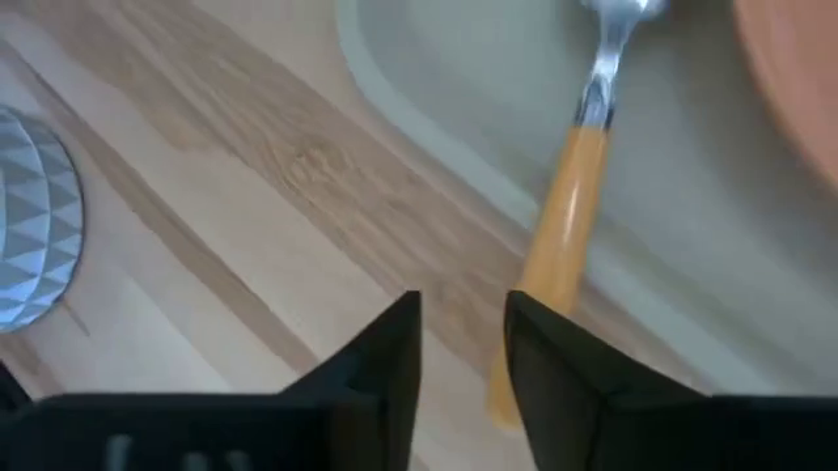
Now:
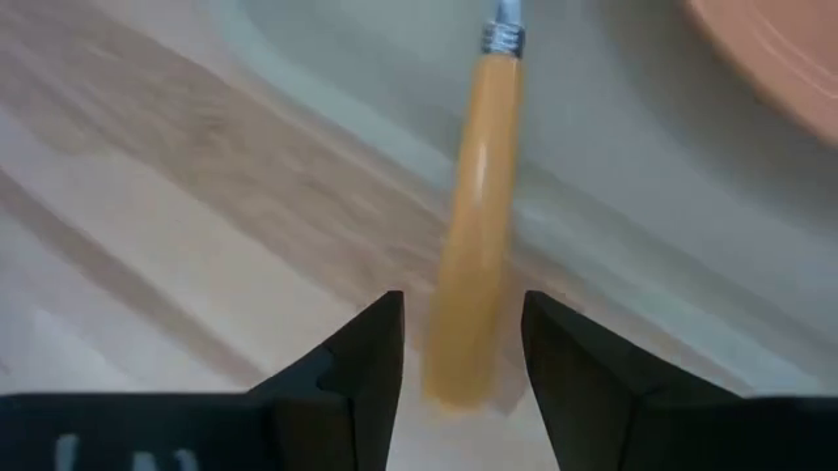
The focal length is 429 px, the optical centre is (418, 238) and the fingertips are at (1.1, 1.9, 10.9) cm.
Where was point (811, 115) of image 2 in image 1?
out of view
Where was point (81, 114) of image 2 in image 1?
[198, 115]
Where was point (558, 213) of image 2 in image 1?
[628, 265]
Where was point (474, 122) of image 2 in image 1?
[562, 178]
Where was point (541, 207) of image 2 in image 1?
[612, 257]
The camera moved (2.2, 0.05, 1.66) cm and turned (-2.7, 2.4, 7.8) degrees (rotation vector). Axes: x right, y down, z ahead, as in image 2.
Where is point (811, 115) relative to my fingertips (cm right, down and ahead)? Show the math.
Match in image 1: out of view, so can't triangulate
Depth by eye ≈ 9.2 cm
Right of the camera = (x - centre x) * depth / focal length = (811 - 418) * 9.2 / 429 = 8.4 cm
Down from the camera = (y - centre y) * depth / focal length = (115 - 238) * 9.2 / 429 = -2.6 cm
Offset = (right, down, depth) - fingertips = (8.4, -2.6, 9.2) - (1.1, 1.9, 10.9) = (7.3, -4.5, -1.7) cm
Between the fingers? no
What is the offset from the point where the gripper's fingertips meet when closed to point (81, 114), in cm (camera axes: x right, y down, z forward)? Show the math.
Match in image 1: (198, 115)
Lens distortion: small
Corrected for the turn = (198, 115) rotated by (2.7, -2.4, -7.8) degrees = (155, 123)
Shift in x = 155 - 81 = 74 px
Pixels from centre = 155 - 418 = -263 px
Depth = (focal length * move right - pixels from centre * move ahead) / shift = (429 * 2.2 - (-263) * 1.66) / 74 = (943.8 - (-436.58)) / 74 = 1380.38 / 74 = 18.7 cm
Right of the camera ≈ -14.9 cm
Down from the camera ≈ -5.5 cm
Offset = (right, down, depth) - fingertips = (-14.9, -5.5, 18.7) - (1.1, 1.9, 10.9) = (-16.0, -7.4, 7.8) cm
Between the fingers? no
